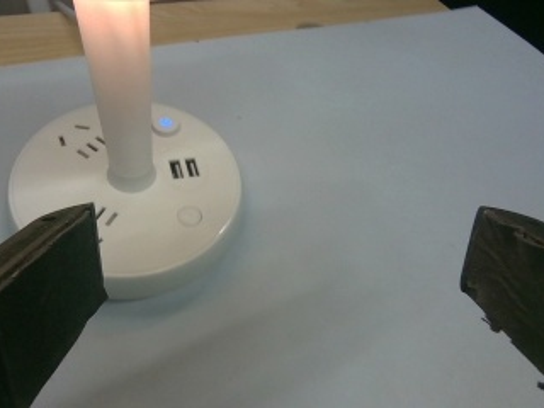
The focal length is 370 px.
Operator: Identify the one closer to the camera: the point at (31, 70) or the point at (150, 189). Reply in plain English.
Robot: The point at (150, 189), by the look of it.
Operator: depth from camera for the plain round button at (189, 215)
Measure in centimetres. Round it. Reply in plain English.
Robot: Estimated at 18 cm.
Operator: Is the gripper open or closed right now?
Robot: The gripper is open, with a wide gap between its two dark jaws.
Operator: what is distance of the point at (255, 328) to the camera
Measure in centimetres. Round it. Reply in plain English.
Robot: 19 cm, roughly.
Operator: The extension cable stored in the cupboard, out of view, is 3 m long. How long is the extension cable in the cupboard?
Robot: The extension cable in the cupboard is 3 m long.
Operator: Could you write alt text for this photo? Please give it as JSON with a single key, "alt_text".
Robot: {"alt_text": "A white round power hub with a softly lit column on a pale tabletop, seen between two dark gripper jaws."}
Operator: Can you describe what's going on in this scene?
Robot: A round white base with power outlets, two USB ports and a glowing column rising from it sits on a pale, smooth surface. Two dark gripper jaws reach in from the left and right edges, with nothing held between them. A strip of light wood runs along the back.
